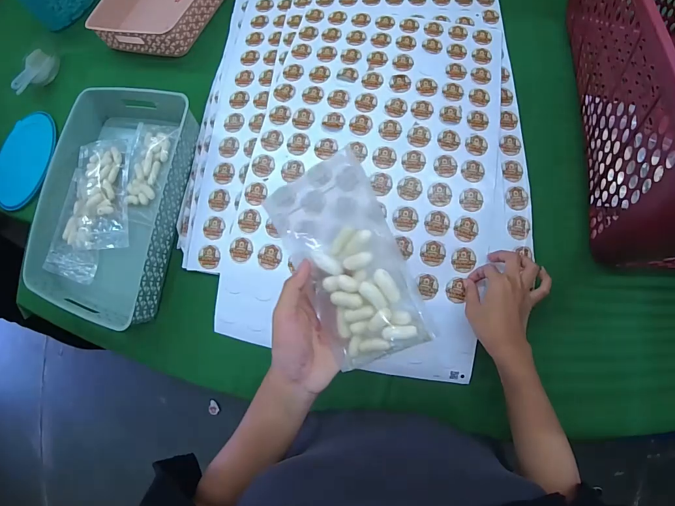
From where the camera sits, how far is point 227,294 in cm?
49.6

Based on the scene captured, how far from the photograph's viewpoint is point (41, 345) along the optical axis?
4.140ft

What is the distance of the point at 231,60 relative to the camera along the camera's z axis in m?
0.561

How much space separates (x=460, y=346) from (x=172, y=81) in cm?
57.8

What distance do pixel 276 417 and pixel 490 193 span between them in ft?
1.188

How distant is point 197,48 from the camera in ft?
1.894

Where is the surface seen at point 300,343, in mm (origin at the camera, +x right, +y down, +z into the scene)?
(-30, 73, 314)

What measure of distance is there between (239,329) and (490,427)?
0.322 metres

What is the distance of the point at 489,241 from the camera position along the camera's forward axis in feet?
1.533

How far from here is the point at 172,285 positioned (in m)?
0.508

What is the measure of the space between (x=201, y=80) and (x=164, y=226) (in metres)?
0.245

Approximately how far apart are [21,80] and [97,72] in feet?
0.604

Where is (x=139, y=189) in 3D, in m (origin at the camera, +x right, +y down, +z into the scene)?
(-0.286, -0.081, 0.520)

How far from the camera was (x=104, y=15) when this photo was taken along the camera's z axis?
0.560 m

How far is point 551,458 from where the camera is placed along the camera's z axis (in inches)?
12.77

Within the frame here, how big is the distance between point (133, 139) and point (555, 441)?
0.671m

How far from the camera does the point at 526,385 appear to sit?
354 millimetres

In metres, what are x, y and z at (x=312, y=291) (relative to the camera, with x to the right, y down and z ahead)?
(-0.022, 0.033, 0.344)
